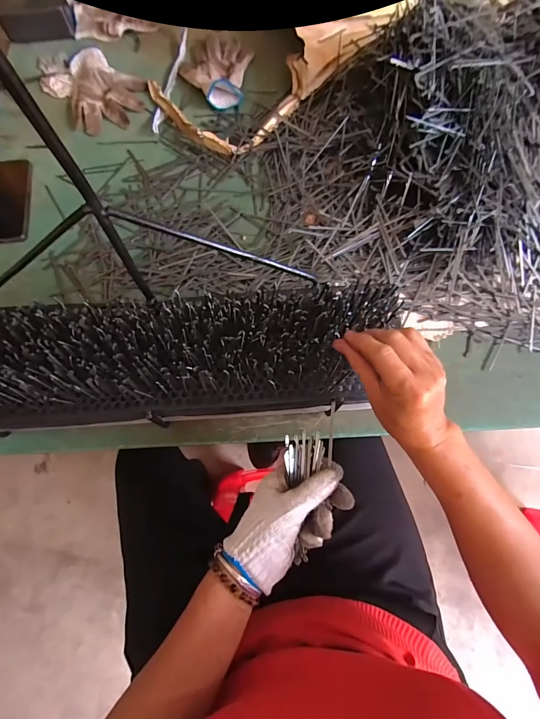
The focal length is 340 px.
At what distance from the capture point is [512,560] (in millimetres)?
278

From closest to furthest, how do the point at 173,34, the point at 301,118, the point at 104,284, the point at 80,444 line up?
the point at 80,444
the point at 104,284
the point at 301,118
the point at 173,34

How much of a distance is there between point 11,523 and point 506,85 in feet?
4.958

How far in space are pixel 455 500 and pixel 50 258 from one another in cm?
64.7

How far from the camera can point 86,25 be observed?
0.711 metres

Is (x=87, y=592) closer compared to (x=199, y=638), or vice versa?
(x=199, y=638)

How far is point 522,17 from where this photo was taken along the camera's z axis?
53.1 cm

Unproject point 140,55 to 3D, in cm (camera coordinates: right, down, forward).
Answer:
(-26.1, -61.0, 68.8)

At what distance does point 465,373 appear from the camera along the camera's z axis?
0.490 m

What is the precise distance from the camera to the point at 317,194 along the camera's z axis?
57.6 centimetres

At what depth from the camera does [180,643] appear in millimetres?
289

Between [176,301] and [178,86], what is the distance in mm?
539

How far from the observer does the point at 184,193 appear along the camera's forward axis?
1.956 feet

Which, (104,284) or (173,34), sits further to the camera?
(173,34)

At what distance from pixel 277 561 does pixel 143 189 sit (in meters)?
0.605

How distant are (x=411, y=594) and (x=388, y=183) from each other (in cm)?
57.9

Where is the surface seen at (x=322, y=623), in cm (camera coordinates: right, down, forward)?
(5.7, 28.8, 37.4)

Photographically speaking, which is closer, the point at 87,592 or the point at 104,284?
the point at 104,284

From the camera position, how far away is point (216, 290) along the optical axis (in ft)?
1.733

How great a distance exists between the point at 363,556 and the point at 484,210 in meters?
0.510

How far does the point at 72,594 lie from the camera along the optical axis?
37.16 inches

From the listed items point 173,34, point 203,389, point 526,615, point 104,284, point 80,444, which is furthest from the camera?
point 173,34

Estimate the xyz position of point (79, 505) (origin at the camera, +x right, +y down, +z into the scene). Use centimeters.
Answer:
(-56.3, 43.2, 101.3)
